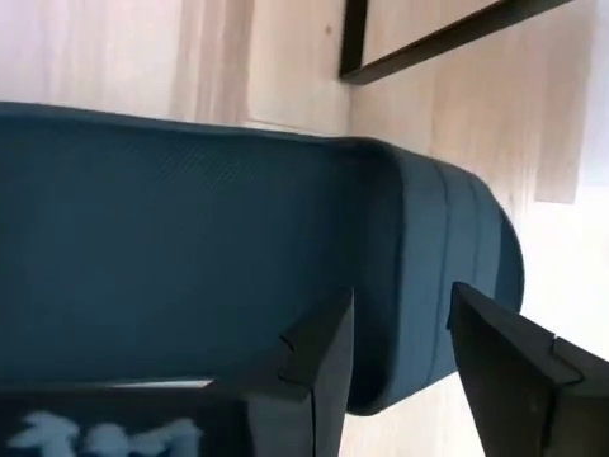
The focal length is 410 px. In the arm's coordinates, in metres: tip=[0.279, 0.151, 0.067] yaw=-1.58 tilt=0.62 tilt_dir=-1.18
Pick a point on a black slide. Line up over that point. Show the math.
Black slide: pixel (157, 235)
Going straight down, the gripper lands at: (344, 277)
Offset right in the picture: about -0.051 m
Offset up in the picture: about 0.015 m
Picture right, in the arm's axes = (cos(yaw), sin(yaw)) = (cos(-1.58), sin(-1.58)) = (-0.009, -1.000)
Picture up, in the arm's axes = (-sin(yaw), cos(yaw)) = (1.000, -0.009)
Move = offset right * picture right + offset up * picture up = -0.051 * (-0.009, -1.000) + 0.015 * (1.000, -0.009) = (0.015, 0.051) m
Target = tip + move = (0.279, 0.151) + (0.015, 0.051) = (0.294, 0.202) m
Distance to move = sqrt(0.015^2 + 0.051^2) = 0.053 m
Lined up before moving (within 0.02 m)? 0.053 >= 0.02, so no
